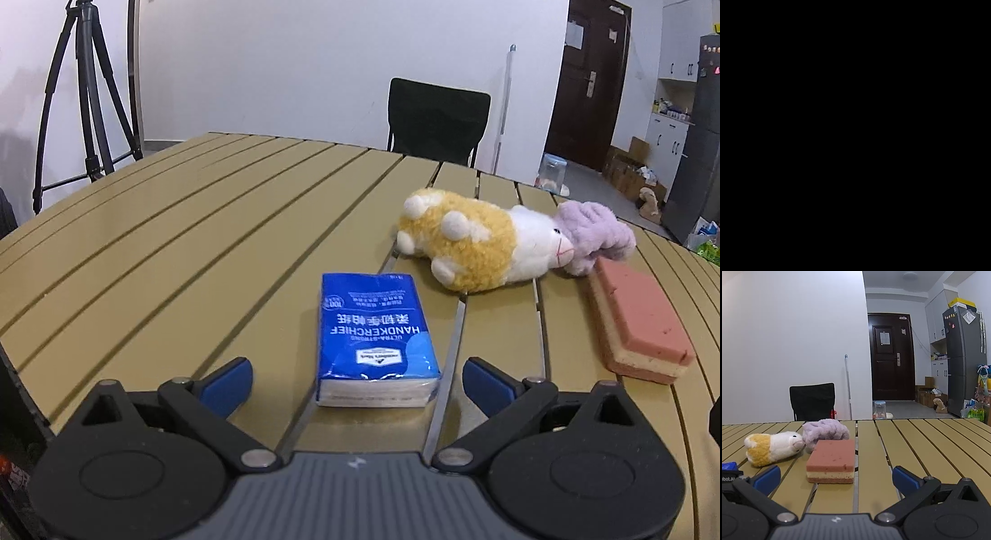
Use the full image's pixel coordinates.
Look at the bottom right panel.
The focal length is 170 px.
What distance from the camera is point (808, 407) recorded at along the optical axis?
128.9cm

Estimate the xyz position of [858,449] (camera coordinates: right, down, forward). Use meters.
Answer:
(0.004, 0.092, 0.356)

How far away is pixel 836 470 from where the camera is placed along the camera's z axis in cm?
22.6

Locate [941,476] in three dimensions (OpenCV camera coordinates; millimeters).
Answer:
(139, 108, 235)

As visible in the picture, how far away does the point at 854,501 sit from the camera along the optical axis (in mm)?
192

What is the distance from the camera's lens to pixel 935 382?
3732mm

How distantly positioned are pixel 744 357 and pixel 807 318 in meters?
0.878

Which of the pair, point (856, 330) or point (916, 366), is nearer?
point (856, 330)

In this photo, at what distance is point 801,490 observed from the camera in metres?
0.212

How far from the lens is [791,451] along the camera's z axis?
29.7 centimetres

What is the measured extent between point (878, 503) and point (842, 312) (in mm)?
1807

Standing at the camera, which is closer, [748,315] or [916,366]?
[748,315]

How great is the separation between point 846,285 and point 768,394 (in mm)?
1515

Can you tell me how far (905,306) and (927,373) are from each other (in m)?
1.743

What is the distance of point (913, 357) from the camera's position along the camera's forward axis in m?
3.870

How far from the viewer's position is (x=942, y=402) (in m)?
2.851

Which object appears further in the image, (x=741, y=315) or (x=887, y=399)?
(x=887, y=399)
